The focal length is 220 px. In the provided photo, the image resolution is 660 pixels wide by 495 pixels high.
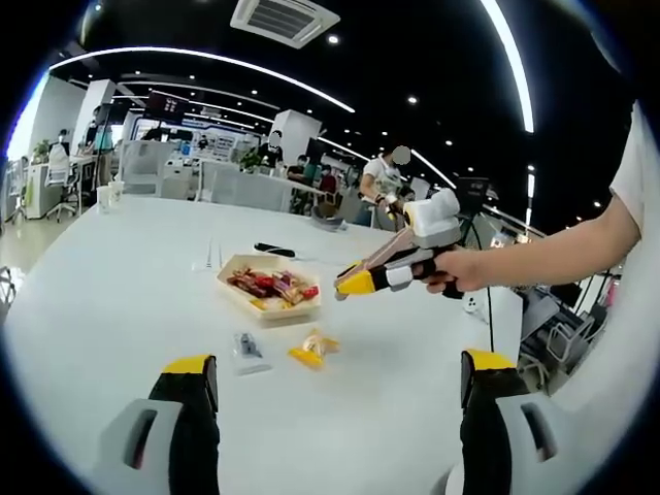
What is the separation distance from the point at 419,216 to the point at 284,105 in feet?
19.19

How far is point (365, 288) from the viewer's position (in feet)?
0.92

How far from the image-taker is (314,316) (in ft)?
1.31

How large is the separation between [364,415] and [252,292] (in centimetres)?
28.6

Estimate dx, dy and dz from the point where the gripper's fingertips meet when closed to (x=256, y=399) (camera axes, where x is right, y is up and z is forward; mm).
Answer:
(-89, -118, 77)

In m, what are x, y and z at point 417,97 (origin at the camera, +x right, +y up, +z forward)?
(1.445, 2.763, 2.926)

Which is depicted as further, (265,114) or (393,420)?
(265,114)

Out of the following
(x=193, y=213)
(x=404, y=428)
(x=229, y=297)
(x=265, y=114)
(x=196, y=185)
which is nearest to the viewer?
(x=404, y=428)

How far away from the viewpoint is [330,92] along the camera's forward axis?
3530mm

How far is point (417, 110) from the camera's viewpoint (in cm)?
336.9

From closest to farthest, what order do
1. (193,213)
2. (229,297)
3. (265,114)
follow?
1. (229,297)
2. (193,213)
3. (265,114)

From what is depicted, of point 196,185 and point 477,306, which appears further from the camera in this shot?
point 196,185

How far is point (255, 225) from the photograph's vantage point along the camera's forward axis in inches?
30.96

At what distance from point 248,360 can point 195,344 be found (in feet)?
0.26

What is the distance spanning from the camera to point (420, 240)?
0.28 meters

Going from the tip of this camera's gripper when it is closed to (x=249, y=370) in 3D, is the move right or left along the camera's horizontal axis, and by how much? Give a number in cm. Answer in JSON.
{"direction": "left", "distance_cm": 10.8}

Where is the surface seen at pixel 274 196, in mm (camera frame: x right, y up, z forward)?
(-339, 324, 1168)

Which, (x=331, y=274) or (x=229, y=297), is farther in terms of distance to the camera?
(x=331, y=274)

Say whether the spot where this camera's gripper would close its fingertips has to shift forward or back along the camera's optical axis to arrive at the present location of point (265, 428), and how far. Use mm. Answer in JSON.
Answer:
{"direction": "forward", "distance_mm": 45}

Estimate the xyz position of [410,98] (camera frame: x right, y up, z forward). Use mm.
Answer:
(1367, 2808, 3035)

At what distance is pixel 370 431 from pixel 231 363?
196 mm

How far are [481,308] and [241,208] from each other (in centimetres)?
114.3

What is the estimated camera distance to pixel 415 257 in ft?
0.90

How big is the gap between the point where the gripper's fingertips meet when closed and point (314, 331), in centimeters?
23.1

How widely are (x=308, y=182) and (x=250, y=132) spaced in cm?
324.7

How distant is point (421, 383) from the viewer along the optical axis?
11.79 inches

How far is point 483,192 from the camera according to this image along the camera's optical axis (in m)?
1.53
